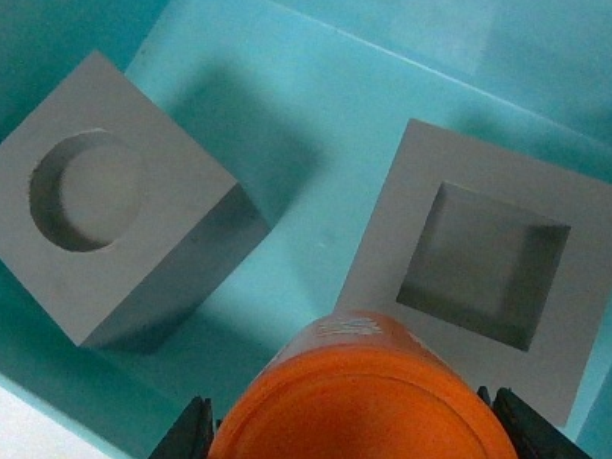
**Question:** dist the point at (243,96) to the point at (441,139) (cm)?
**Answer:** 13.8

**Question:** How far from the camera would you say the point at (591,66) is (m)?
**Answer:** 0.268

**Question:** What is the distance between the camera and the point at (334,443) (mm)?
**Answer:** 80

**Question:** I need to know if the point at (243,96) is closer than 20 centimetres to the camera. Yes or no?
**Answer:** no

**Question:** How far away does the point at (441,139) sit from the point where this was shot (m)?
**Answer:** 0.235

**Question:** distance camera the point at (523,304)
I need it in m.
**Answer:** 0.225

